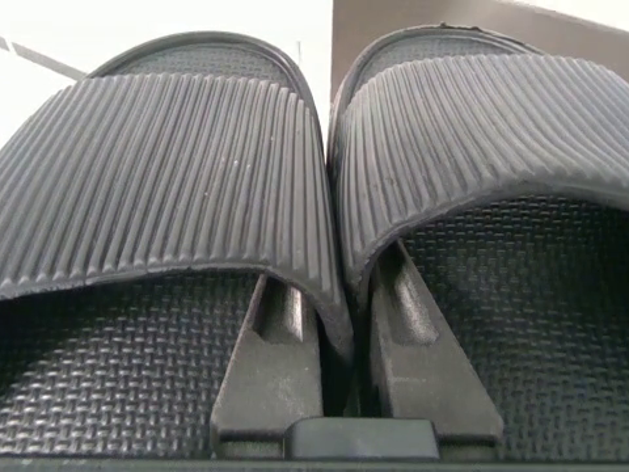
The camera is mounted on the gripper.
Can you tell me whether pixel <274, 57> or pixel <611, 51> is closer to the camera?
pixel <274, 57>
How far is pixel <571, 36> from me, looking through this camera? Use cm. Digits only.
52.6
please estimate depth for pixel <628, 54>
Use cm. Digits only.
51.0
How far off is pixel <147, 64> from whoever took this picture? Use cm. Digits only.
13.4
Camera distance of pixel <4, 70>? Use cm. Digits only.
134.4
